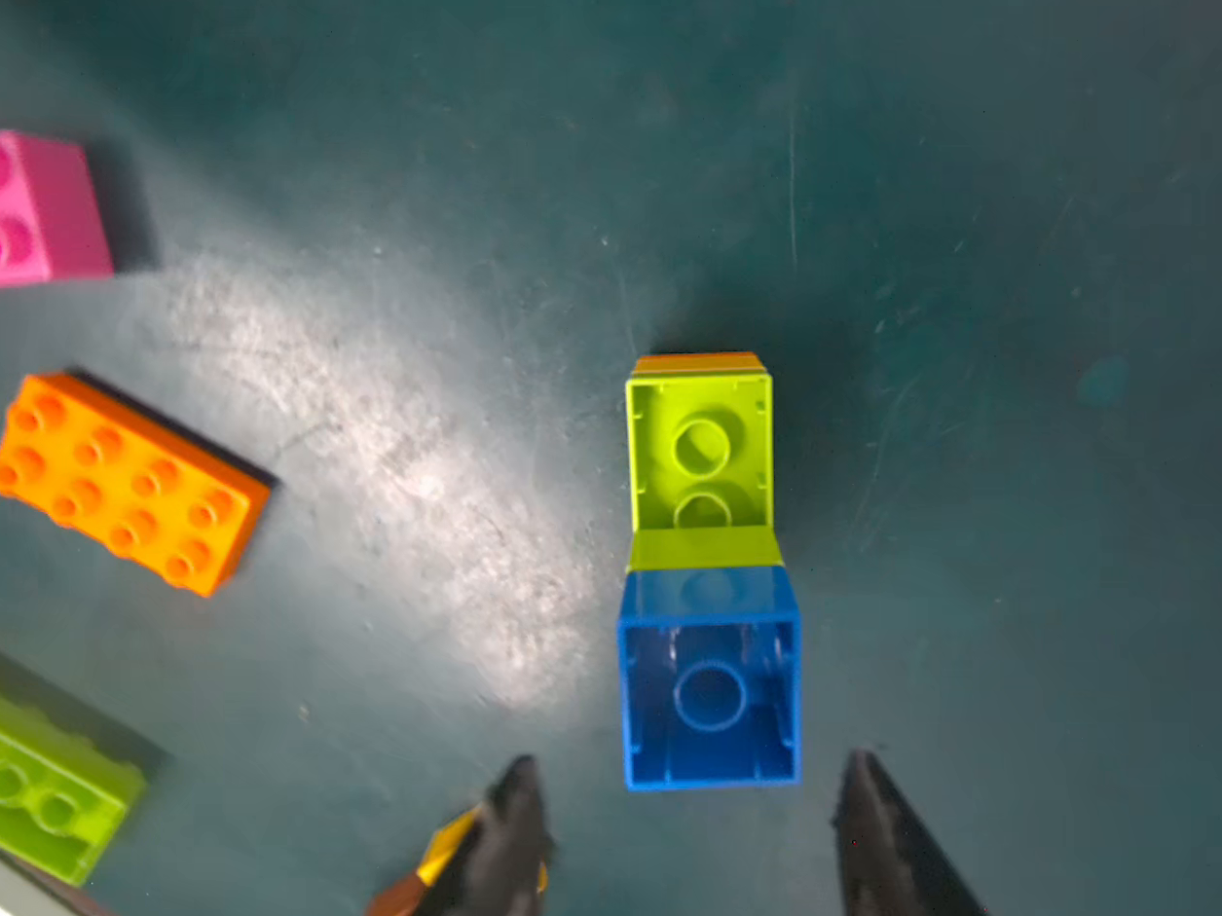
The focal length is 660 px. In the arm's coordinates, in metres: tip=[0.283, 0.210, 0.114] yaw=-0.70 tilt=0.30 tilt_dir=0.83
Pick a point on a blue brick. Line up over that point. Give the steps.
Blue brick: at (707, 679)
Going straight down, the gripper lands at: (682, 680)
Offset right in the picture ≈ 0.004 m
Offset up in the picture ≈ 0.000 m
Picture right, in the arm's axes = (cos(yaw), sin(yaw)) = (cos(-0.70), sin(-0.70)) = (0.765, -0.644)
Picture up, in the arm's axes = (-sin(yaw), cos(yaw)) = (0.644, 0.765)
Move = offset right * picture right + offset up * picture up = 0.004 * (0.765, -0.644) + 0.000 * (0.644, 0.765) = (0.003, -0.003) m
Goal = tip + move = (0.283, 0.210) + (0.003, -0.003) = (0.286, 0.207) m
Length of the move = sqrt(0.003^2 + (-0.003)^2) = 0.004 m
Lined up before moving (within 0.02 m)? 0.004 < 0.02, so yes
